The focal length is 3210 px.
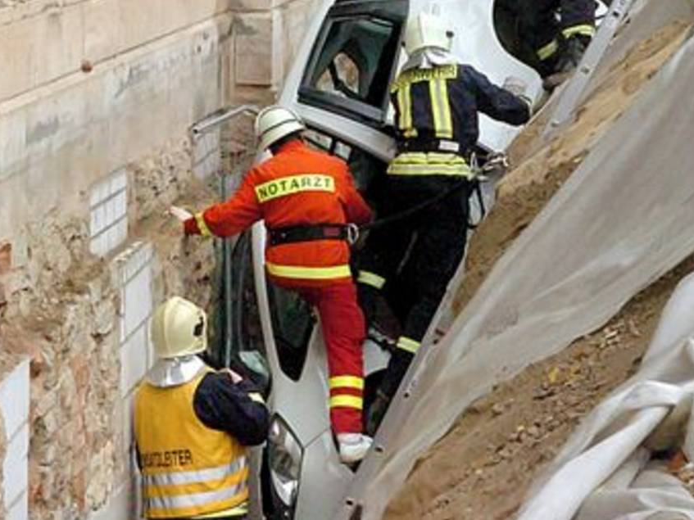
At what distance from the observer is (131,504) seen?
15574 millimetres

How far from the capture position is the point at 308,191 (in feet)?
52.7

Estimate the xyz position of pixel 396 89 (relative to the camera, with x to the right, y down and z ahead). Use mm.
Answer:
(261, -903, 17038)

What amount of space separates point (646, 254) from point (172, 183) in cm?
776

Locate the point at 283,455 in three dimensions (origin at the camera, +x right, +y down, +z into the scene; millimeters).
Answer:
(-305, 947, 15549)

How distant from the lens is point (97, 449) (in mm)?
14367

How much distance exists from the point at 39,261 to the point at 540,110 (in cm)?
456

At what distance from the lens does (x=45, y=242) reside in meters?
13.5

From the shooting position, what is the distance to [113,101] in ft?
49.9

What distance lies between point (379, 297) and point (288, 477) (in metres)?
1.67

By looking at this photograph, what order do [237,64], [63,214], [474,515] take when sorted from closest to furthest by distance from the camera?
[474,515] < [63,214] < [237,64]

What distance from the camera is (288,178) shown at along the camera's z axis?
52.7 feet

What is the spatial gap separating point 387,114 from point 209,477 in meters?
3.69

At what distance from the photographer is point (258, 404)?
14.3 metres

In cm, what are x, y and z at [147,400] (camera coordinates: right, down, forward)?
(-91, 64, 1463)

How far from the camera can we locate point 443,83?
16899mm

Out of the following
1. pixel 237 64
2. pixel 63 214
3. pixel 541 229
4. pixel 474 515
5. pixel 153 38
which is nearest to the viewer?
pixel 474 515

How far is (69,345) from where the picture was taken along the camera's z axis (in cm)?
1349

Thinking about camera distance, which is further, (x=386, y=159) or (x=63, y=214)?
(x=386, y=159)

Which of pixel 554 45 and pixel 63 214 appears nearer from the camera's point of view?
pixel 63 214

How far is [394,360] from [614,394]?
27.7 feet

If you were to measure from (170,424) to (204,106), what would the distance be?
4527mm

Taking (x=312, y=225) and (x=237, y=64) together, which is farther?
(x=237, y=64)
